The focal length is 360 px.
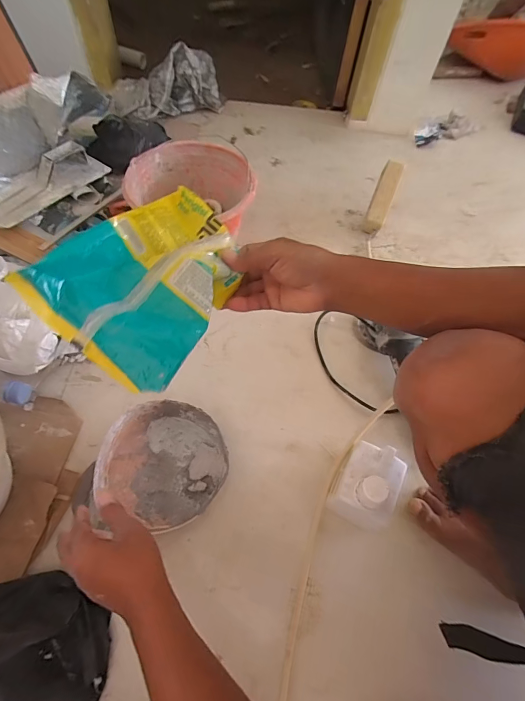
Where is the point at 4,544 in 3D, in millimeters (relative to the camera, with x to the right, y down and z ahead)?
(-355, 267, 490)

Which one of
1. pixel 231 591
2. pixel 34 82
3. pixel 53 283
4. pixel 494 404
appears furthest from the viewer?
pixel 34 82

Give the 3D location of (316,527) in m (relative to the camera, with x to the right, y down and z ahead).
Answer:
(0.084, 0.272, 0.548)

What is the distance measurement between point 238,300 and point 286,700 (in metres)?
0.50

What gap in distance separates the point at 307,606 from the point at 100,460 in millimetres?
351

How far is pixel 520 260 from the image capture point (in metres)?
0.89

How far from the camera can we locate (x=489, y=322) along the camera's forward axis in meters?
0.32

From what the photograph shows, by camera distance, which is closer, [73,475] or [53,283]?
[53,283]

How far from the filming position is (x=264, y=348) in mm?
699

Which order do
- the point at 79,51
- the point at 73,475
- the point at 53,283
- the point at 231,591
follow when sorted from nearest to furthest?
the point at 53,283
the point at 231,591
the point at 73,475
the point at 79,51

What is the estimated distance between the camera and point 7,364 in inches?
21.66

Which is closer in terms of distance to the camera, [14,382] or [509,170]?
[14,382]

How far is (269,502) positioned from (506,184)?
115.1cm

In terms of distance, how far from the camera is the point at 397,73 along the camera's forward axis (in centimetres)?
109.8

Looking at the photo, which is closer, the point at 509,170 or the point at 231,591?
the point at 231,591

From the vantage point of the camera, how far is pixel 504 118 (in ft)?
4.32

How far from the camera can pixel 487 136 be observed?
1227 millimetres

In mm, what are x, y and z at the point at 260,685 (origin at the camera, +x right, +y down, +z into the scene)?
(-2, 423, 449)

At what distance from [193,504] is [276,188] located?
0.81m

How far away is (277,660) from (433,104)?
1.56 m

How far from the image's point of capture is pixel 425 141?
1160 millimetres

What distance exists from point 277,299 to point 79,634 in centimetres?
45.3

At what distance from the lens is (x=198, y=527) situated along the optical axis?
1.735ft
